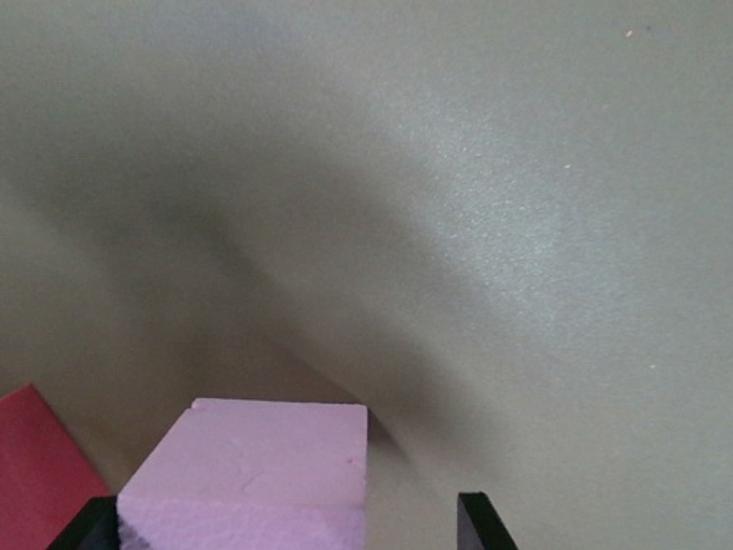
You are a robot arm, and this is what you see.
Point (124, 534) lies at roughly 13 cm from the camera.
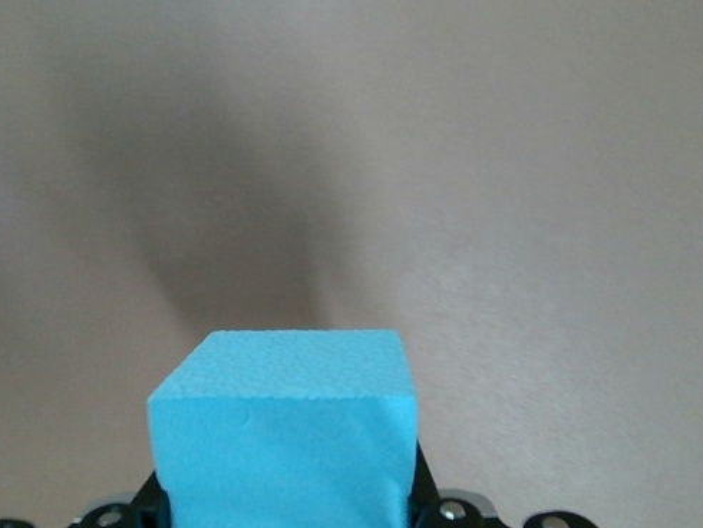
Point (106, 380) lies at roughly 28 cm from the camera.
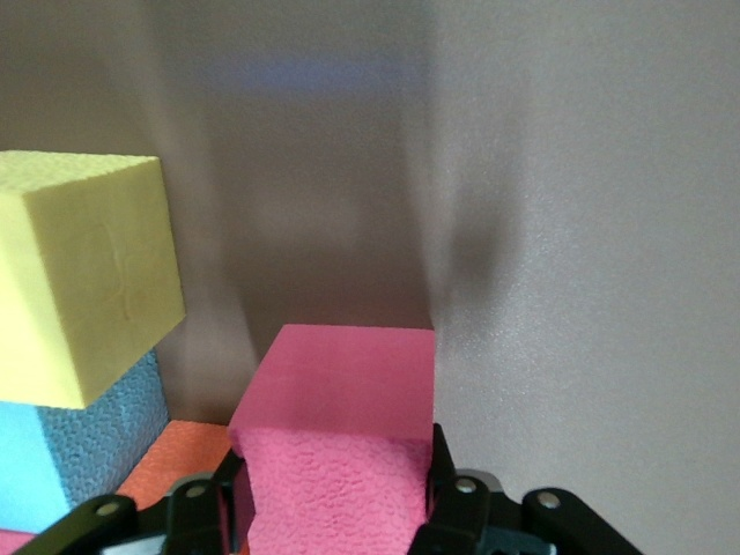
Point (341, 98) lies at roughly 15 cm from the camera.
